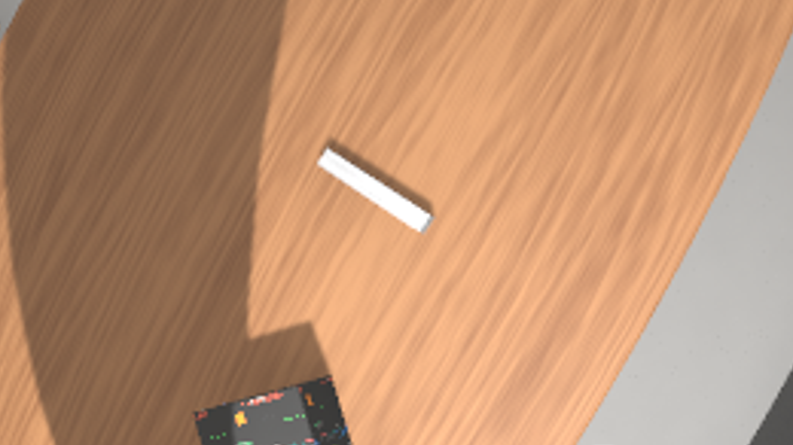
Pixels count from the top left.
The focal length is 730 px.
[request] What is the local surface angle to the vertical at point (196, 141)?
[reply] 90 deg
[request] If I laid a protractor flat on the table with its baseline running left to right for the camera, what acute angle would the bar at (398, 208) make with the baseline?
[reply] 34 deg
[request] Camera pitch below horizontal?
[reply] 74 deg
